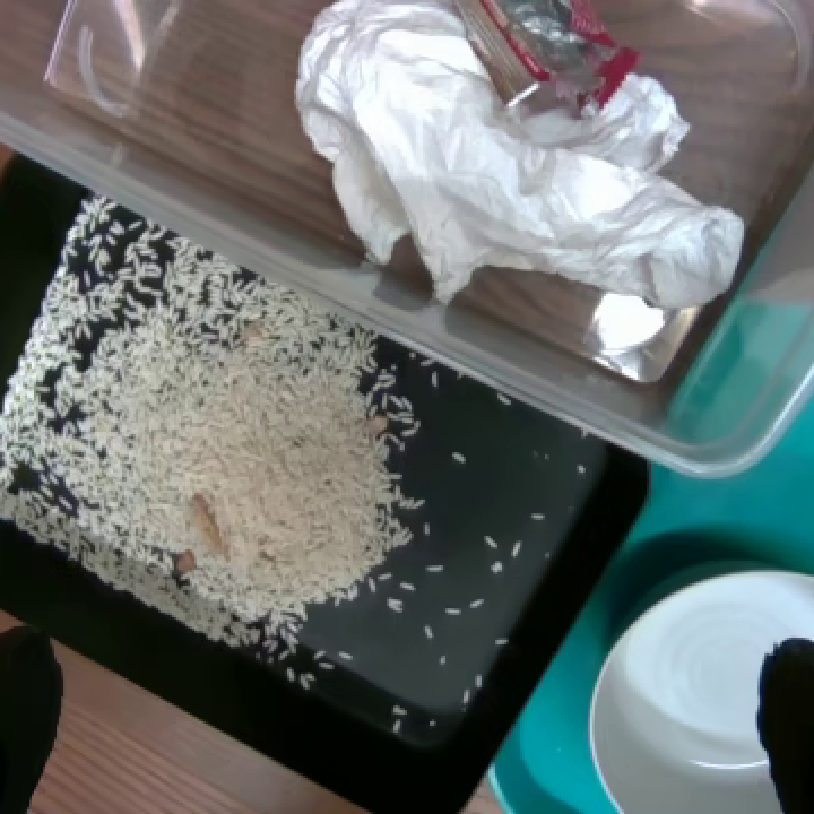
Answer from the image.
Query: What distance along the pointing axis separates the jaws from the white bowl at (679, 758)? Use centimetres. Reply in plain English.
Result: For the fingertips to be even with the white bowl at (679, 758), the arm must advance 14.3 centimetres.
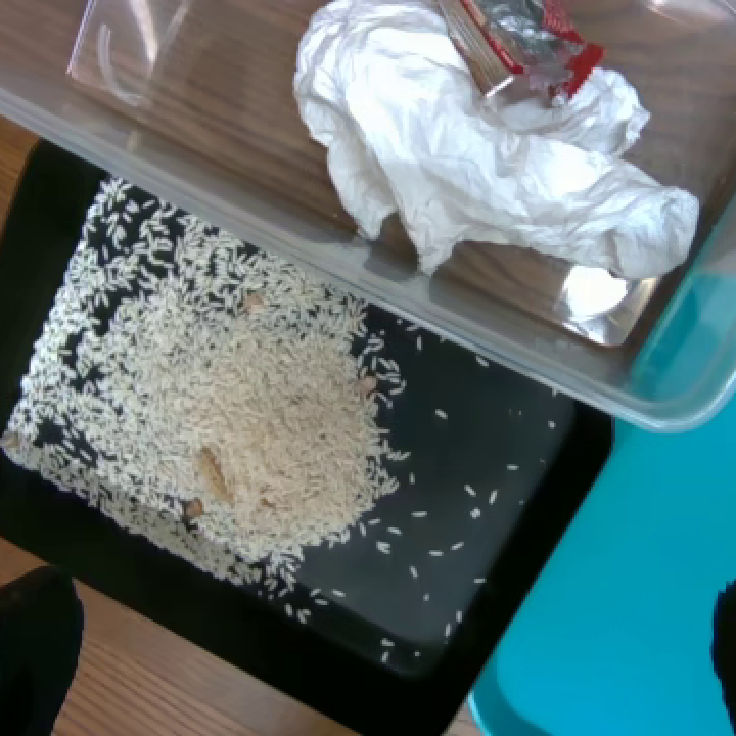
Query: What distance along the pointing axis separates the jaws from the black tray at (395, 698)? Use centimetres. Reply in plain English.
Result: For the fingertips to be even with the black tray at (395, 698), the arm must advance 14.7 centimetres.
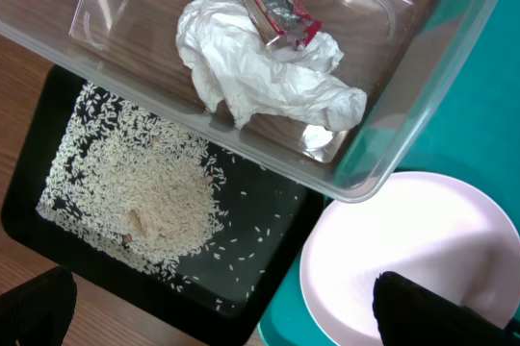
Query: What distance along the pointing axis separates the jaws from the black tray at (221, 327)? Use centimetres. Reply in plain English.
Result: For the fingertips to be even with the black tray at (221, 327), the arm must advance 14.8 centimetres.
